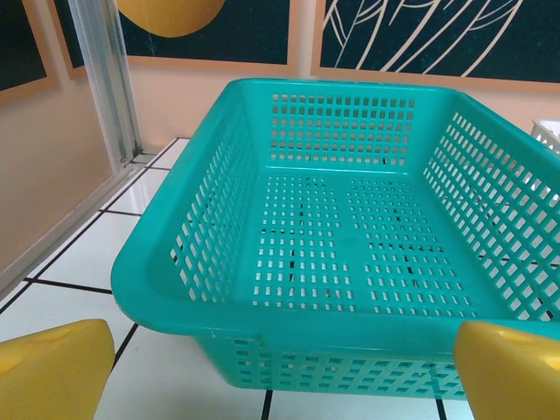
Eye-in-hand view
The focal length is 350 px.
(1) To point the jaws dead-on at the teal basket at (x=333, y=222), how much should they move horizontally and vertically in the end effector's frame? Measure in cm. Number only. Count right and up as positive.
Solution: (+5.2, -8.9)
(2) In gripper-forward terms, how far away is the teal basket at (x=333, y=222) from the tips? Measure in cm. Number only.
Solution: 23.3
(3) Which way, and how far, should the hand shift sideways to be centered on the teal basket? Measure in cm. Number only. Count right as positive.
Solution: +5.2
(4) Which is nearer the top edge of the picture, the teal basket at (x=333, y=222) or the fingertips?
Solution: the teal basket at (x=333, y=222)
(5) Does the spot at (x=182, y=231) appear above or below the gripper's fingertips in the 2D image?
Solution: above
